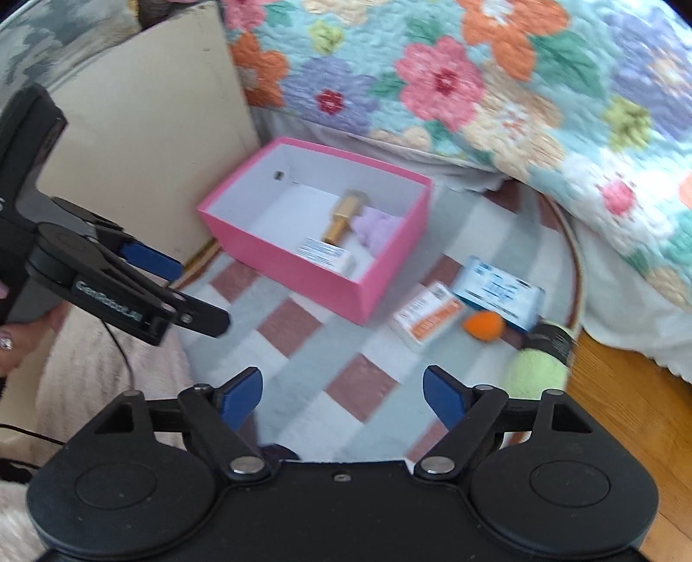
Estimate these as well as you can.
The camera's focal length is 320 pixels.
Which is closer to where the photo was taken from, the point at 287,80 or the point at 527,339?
point at 527,339
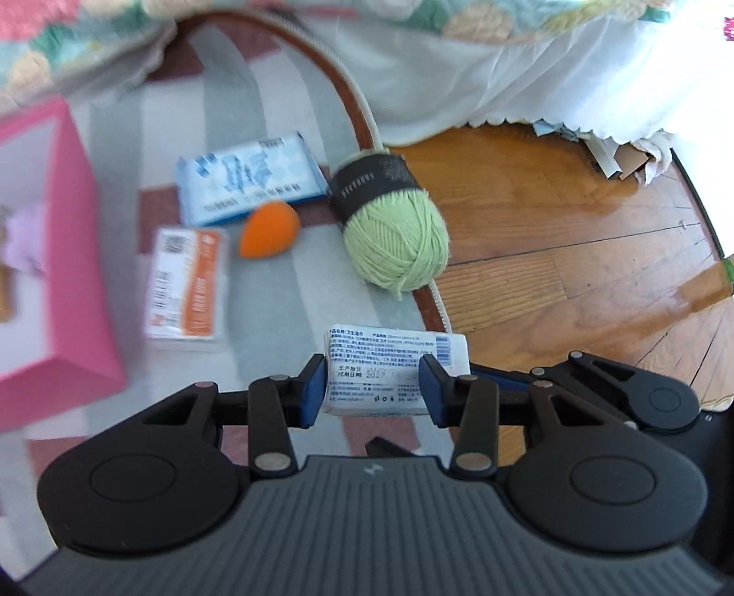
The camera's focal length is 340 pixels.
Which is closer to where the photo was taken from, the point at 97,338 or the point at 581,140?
point at 97,338
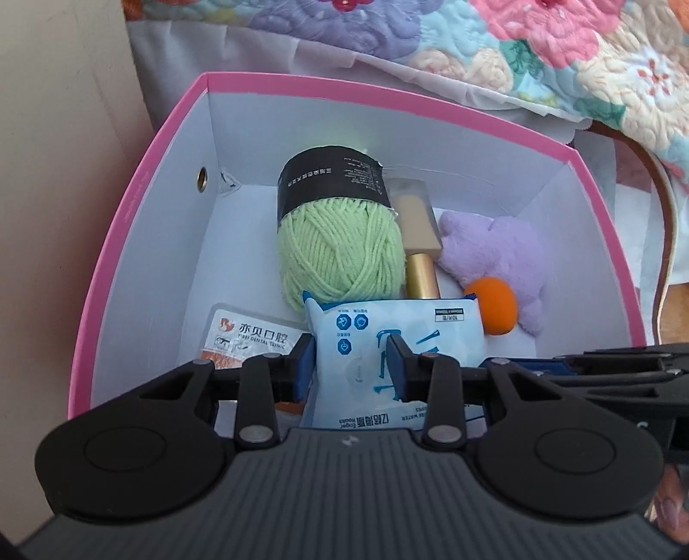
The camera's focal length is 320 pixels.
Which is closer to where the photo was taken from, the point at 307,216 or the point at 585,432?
point at 585,432
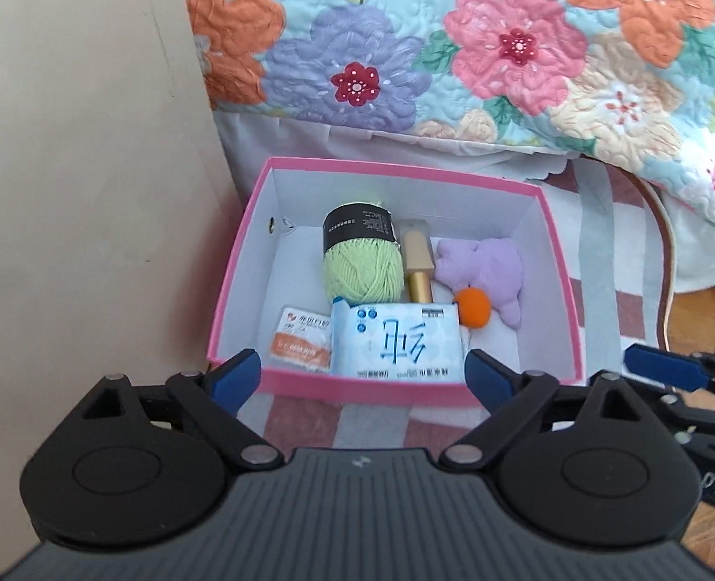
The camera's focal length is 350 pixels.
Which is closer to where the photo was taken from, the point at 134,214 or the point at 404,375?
point at 134,214
